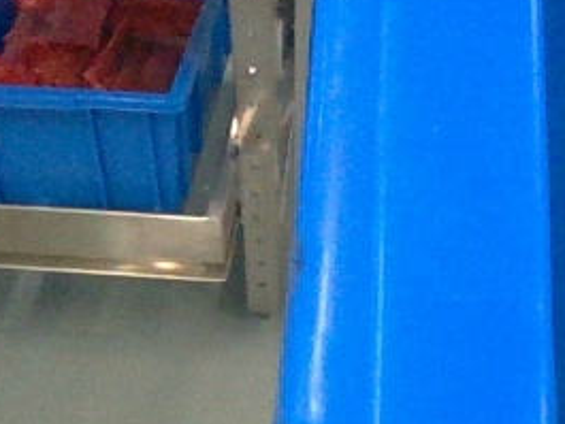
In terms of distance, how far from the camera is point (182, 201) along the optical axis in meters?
1.152

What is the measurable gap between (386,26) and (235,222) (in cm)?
108.6

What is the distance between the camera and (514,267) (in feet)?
0.228

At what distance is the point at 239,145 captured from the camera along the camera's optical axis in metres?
1.069

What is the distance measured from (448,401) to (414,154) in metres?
0.021

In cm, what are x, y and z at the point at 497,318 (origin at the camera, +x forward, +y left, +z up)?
(6.8, -1.7, -0.9)

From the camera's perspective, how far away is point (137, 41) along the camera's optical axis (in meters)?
1.347

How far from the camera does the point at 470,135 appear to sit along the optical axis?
0.074m

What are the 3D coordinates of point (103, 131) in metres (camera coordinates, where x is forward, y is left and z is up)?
(1.093, 0.218, 0.096)

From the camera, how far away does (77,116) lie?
1081 mm

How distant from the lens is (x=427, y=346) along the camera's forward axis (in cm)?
6.7

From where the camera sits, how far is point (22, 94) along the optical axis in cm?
107.5

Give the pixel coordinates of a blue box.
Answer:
[65,96]

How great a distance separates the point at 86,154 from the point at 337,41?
1073 millimetres
